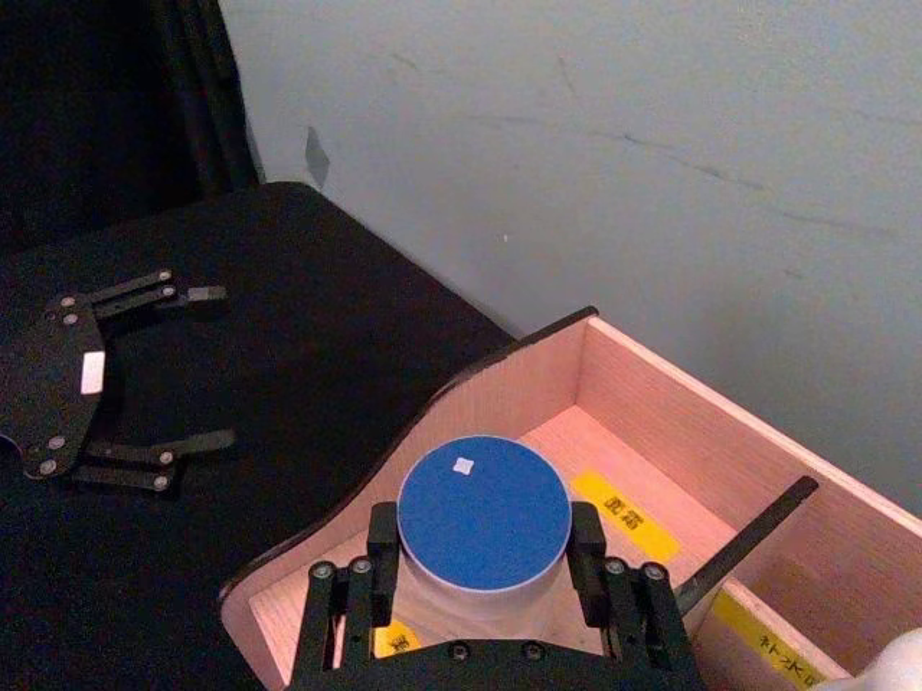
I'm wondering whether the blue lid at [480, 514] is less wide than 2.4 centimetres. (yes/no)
no
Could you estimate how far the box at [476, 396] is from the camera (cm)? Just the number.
23.5
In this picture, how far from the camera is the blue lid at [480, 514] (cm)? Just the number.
15.2
